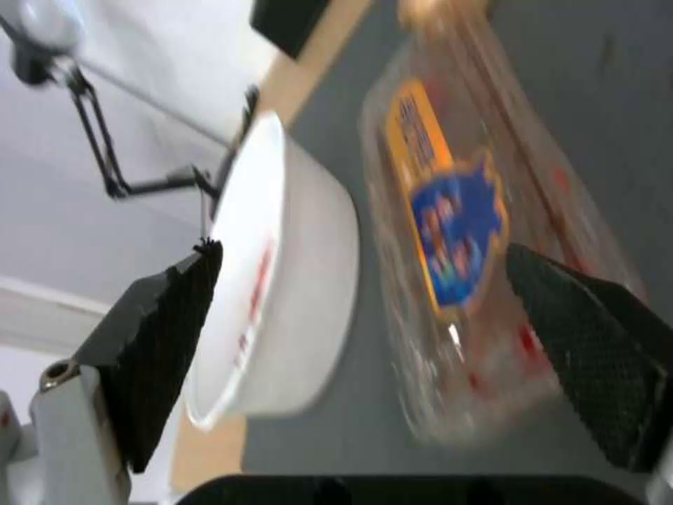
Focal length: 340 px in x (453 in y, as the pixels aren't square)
The vector from the surface at (655, 278) to the surface at (254, 179) has a length of 35 centimetres.
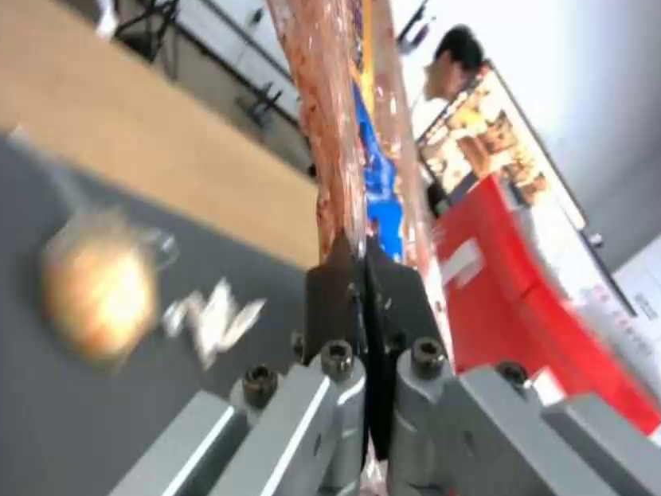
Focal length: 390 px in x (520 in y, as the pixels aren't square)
The vector from the surface at (69, 260) to the surface at (102, 80) has a length of 27 centimetres.
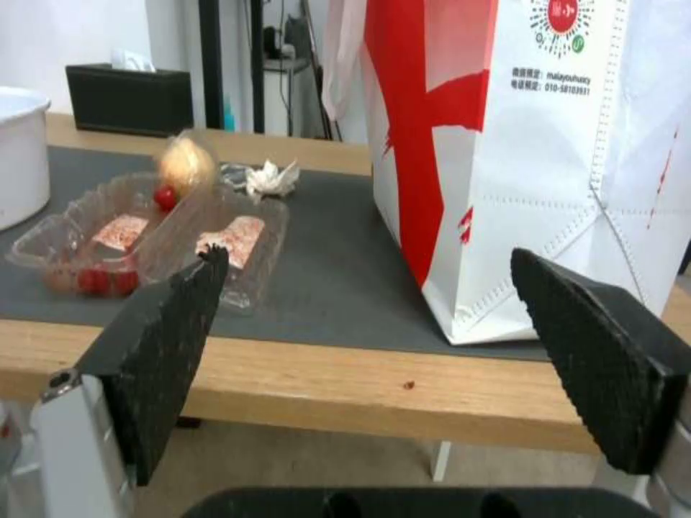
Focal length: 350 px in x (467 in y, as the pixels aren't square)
The vector from the surface at (594, 60) to the surface at (496, 81) has a length of 7 centimetres.
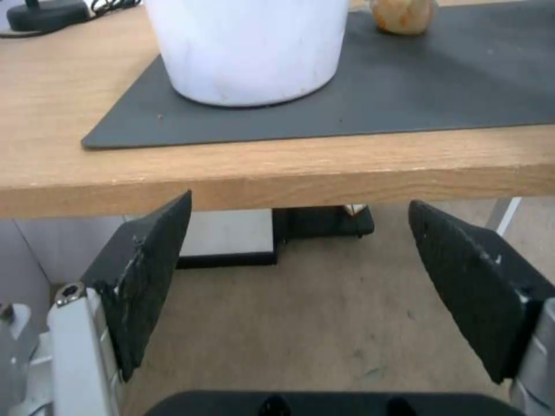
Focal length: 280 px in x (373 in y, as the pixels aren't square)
The vector from the surface at (391, 296) to the surface at (529, 226) has a length of 74 centimetres.
